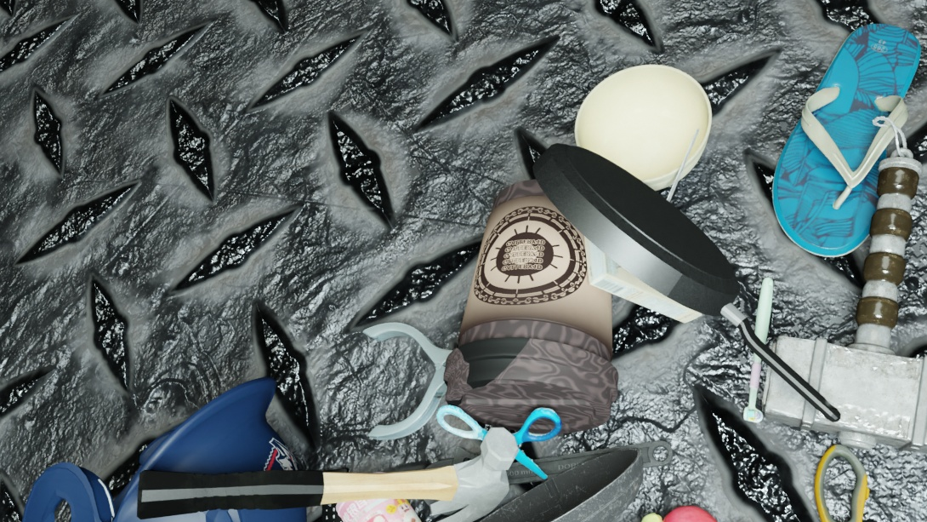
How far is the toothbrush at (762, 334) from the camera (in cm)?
80.3
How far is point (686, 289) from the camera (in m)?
0.69
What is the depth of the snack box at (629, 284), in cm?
79.9
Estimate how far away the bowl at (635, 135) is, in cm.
88.9
